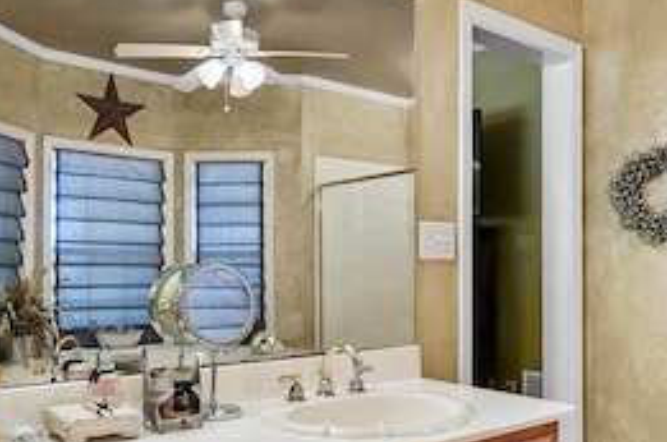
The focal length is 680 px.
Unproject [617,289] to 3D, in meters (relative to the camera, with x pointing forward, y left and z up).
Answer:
(2.71, -1.10, -0.28)

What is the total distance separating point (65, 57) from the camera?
5.11 ft

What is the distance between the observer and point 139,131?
1.64m

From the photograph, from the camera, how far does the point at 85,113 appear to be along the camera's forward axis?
62.1 inches

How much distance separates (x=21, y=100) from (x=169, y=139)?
0.34m

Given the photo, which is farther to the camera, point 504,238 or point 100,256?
point 504,238

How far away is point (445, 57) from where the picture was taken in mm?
2347

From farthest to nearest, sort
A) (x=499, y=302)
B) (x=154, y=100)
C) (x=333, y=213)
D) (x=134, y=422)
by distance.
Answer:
(x=499, y=302) → (x=333, y=213) → (x=154, y=100) → (x=134, y=422)

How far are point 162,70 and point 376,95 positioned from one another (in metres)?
0.70

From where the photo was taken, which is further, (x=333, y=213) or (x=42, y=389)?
(x=333, y=213)

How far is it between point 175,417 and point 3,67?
2.79ft

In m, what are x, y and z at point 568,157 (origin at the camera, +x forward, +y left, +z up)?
(2.81, -0.93, 0.25)

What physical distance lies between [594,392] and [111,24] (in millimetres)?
2245

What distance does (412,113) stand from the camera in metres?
2.21

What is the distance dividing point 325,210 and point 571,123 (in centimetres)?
136

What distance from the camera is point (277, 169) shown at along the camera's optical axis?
1.85 meters

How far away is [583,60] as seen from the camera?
2892 mm

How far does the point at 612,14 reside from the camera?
2.82 metres

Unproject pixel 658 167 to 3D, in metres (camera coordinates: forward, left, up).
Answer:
(2.62, -1.20, 0.19)

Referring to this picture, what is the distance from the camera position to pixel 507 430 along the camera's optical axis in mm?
1547

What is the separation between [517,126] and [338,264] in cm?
181

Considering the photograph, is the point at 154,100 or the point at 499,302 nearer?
the point at 154,100

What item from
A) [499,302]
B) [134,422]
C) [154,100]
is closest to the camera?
[134,422]
